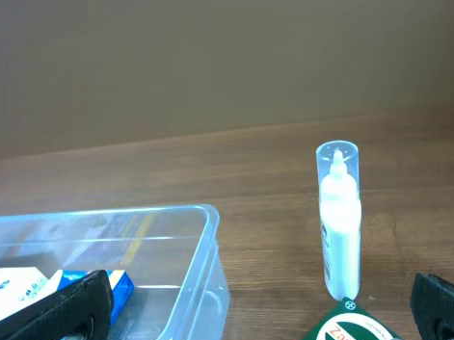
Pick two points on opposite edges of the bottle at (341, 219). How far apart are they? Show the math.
Real size ≈ 2.8 cm
Endpoints: (321, 221), (361, 219)
Size in pixels = √((361 - 321)² + (221 - 219)²) = 40 px
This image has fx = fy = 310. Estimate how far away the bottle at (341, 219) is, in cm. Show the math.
Distance = focal length × real size / size in pixels = 310 × 2.8 / 40 = 21.7 cm
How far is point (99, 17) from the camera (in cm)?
52.9
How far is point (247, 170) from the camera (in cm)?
48.8
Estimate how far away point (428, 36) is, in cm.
50.5
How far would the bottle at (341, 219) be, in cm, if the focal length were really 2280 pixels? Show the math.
Distance = focal length × real size / size in pixels = 2280 × 2.8 / 40 = 159.6 cm
